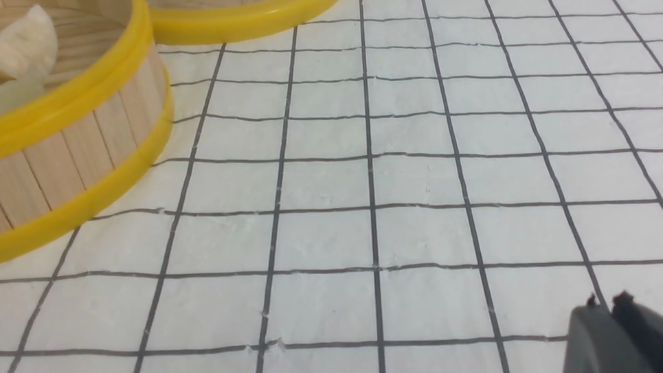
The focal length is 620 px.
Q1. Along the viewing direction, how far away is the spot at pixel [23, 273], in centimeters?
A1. 28.8 cm

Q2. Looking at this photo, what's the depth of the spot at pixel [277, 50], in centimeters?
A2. 43.0 cm

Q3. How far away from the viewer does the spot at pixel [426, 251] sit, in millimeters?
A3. 285 mm

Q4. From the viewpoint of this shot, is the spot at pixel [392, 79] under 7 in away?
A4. No

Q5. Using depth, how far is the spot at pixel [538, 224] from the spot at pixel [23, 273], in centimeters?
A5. 23.8 cm

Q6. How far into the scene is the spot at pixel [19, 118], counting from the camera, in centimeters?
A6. 27.1 cm

